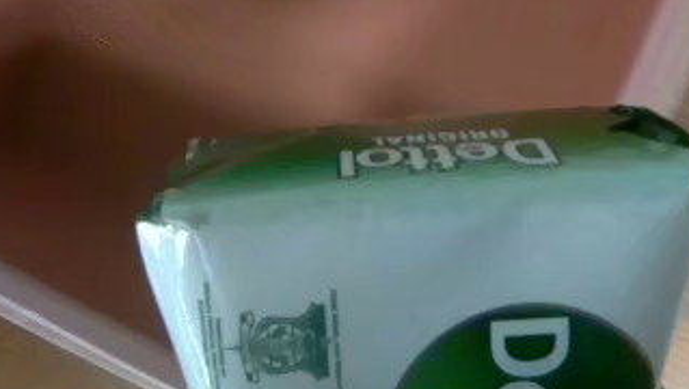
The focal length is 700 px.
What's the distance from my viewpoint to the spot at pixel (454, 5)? Maybe 22.6 cm.
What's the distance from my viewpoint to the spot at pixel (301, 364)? Maybe 6.2 cm.
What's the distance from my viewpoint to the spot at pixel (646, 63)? Maybe 21.3 cm.
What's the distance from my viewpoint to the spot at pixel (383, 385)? Maybe 6.3 cm.
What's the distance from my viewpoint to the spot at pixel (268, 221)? Maybe 5.8 cm.
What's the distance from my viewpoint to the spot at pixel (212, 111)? Maybe 25.4 cm.
